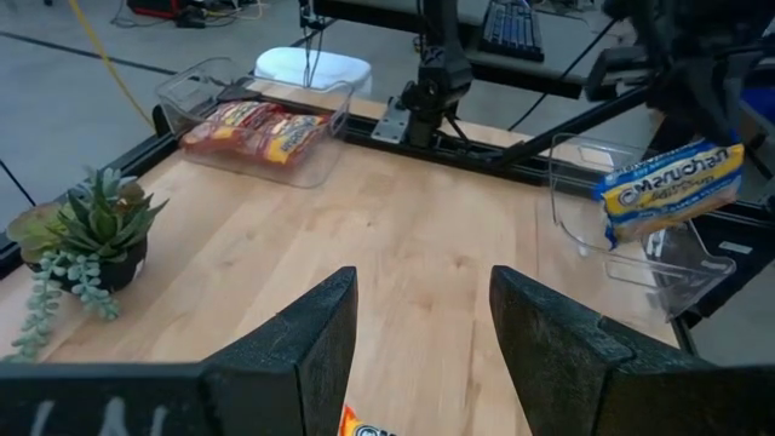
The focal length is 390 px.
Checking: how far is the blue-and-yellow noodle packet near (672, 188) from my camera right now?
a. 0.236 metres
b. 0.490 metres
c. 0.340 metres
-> c
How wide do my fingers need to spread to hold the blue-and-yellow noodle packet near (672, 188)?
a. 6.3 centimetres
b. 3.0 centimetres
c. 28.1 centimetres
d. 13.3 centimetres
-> a
